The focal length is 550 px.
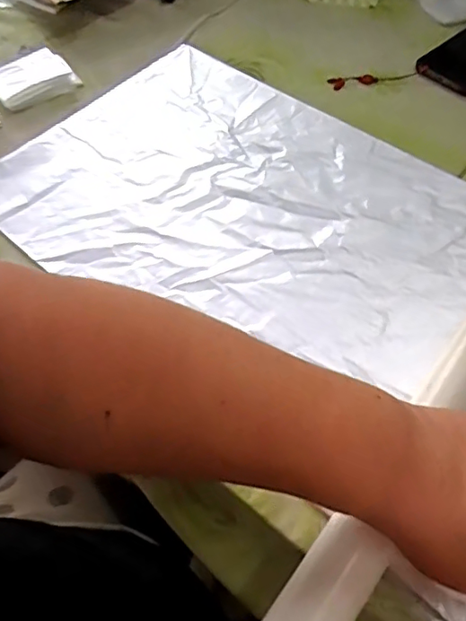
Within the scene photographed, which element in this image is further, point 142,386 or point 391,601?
point 391,601

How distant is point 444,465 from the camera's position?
0.840ft

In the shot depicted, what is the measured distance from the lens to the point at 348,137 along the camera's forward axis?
543 mm

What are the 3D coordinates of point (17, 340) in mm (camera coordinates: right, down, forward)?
(-89, 12, 237)

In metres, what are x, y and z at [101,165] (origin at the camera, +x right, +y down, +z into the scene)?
(-0.131, -0.146, 0.558)

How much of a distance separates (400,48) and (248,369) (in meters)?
0.499

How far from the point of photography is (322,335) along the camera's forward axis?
1.397ft

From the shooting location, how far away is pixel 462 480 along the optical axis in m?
0.257

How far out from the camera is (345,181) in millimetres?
512

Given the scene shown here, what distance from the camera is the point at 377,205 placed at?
1.606 feet

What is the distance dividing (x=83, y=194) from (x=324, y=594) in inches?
15.90

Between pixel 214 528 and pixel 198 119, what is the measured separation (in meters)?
0.396

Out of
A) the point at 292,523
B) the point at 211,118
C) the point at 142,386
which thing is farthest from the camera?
the point at 211,118

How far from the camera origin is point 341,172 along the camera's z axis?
0.520 metres

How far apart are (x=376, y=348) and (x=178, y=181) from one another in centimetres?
25.5

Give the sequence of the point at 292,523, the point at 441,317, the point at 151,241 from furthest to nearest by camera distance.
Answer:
the point at 151,241, the point at 441,317, the point at 292,523

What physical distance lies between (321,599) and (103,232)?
35.2 centimetres

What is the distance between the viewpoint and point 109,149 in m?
0.573

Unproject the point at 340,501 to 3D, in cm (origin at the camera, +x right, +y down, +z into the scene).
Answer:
(5.1, 9.0, 26.5)

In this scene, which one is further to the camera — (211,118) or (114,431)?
(211,118)

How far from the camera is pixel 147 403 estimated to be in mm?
254

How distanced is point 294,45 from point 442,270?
0.352 m

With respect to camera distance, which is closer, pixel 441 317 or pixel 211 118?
pixel 441 317
